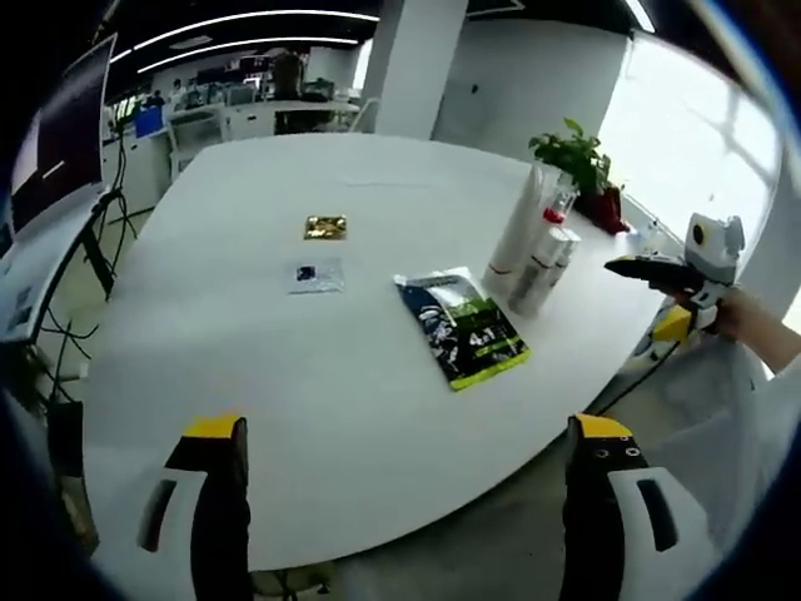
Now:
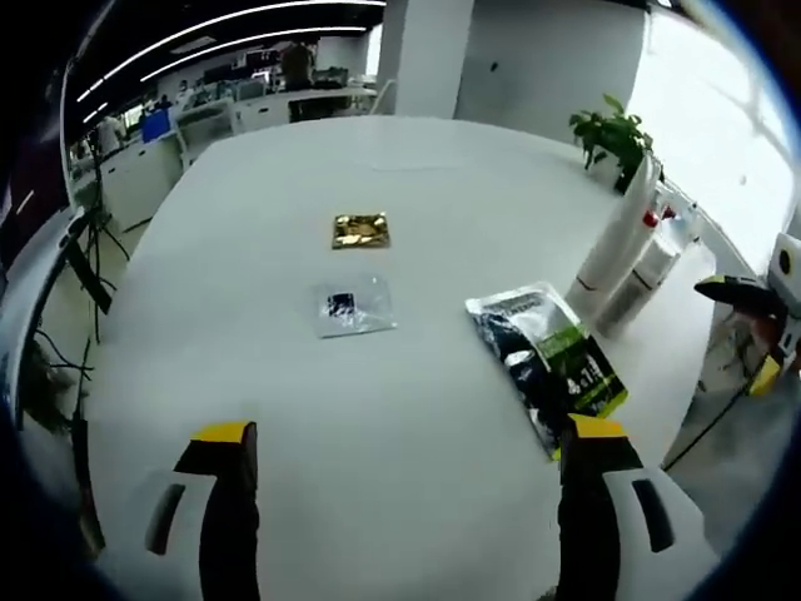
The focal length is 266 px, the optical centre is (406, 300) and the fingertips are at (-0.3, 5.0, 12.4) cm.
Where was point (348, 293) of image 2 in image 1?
[311, 266]
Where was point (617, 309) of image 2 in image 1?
[523, 288]
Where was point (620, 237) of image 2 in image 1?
[519, 228]
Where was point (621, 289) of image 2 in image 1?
[523, 271]
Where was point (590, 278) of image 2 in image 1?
[498, 263]
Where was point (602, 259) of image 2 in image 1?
[506, 247]
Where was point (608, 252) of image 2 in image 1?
[510, 241]
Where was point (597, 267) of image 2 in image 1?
[503, 254]
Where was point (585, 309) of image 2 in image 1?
[498, 290]
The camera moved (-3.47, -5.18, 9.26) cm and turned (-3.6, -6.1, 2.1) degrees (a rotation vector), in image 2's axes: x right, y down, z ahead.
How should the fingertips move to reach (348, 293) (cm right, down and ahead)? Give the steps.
In image 1: (311, 266)
Lens distortion: small
Corrected for the turn = (311, 266) rotated by (3.6, 6.1, -2.1) degrees = (340, 253)
Disparity in y = 253 - 293 = -40 px
Pixels from centre = 253 - 300 = -47 px
Depth = (focal length * move down - pixels from centre * move ahead) / disparity = (266 * (-5.18) - (-47) * 9.26) / (-40) = (-1377.88 - (-435.22)) / (-40) = -942.66 / (-40) = 23.6 cm
Right of the camera = (x - centre x) * depth / focal length = (348 - 406) * 23.6 / 266 = -5.1 cm
Down from the camera = (y - centre y) * depth / focal length = (293 - 300) * 23.6 / 266 = -0.6 cm
Offset = (right, down, depth) - fingertips = (-5.1, -0.6, 23.6) - (-0.3, 5.0, 12.4) = (-4.8, -5.6, 11.2) cm
Between the fingers? no
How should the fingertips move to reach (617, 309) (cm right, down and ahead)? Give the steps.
In image 1: (523, 288)
Lens distortion: too large to triangulate
Depth by eye ≈ 20.8 cm
Right of the camera ≈ 21.6 cm
Down from the camera ≈ 1.0 cm
Offset = (right, down, depth) - fingertips = (21.6, 1.0, 20.8) - (-0.3, 5.0, 12.4) = (21.9, -4.0, 8.4) cm
Between the fingers? no
